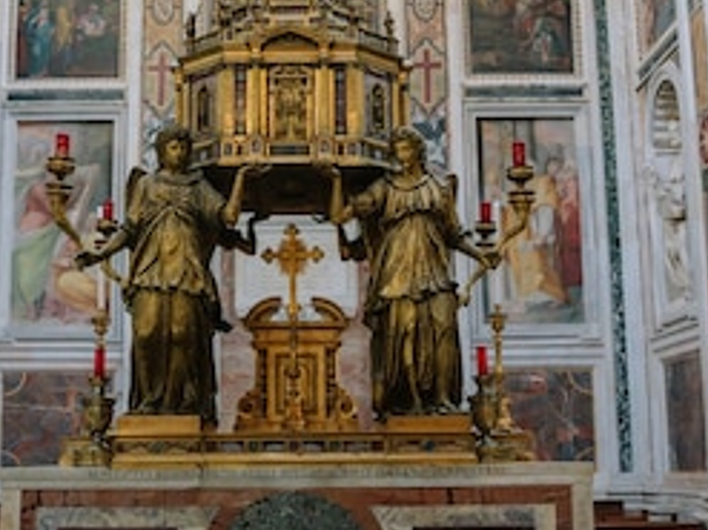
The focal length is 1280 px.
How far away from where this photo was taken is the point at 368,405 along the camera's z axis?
16.0 meters

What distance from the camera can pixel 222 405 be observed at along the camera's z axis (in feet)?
53.4

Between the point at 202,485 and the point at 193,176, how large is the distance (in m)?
1.97

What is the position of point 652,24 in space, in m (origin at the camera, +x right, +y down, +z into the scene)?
(3.73, -3.03, 16.22)

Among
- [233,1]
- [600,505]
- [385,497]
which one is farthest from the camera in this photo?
[600,505]

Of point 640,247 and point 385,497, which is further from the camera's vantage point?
point 640,247

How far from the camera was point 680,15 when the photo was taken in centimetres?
1448

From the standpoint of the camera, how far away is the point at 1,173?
1672cm

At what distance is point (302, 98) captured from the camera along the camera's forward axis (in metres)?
7.98

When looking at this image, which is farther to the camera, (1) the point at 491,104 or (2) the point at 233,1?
(1) the point at 491,104

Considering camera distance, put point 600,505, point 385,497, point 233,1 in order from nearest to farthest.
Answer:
point 385,497 → point 233,1 → point 600,505

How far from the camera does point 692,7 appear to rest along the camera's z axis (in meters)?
14.2

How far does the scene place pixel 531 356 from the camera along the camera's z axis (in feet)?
53.7

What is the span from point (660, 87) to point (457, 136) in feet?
8.65

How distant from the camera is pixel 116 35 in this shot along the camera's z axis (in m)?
17.1

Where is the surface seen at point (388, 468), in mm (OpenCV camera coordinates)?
(176, 1070, 6815)

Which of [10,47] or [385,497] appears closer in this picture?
[385,497]

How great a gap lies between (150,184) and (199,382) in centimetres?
121

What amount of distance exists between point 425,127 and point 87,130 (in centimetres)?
451

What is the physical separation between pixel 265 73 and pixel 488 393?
241cm

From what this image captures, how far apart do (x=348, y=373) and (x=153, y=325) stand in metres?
8.93

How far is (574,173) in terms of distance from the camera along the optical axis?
1691 centimetres

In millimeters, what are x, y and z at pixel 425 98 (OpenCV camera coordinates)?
(939, -2205, 16937)
